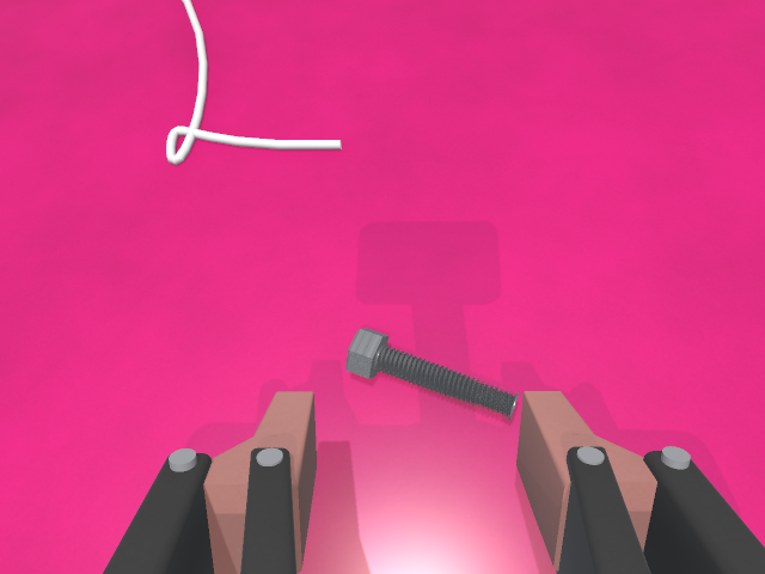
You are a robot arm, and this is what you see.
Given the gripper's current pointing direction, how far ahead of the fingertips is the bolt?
1.2 in
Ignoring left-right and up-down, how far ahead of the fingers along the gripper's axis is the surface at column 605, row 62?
5.4 in
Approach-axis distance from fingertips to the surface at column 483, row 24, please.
6.4 in
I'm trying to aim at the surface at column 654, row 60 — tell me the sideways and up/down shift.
right 4.0 in, up 3.0 in
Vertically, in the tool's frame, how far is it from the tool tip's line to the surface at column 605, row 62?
up 3.0 in
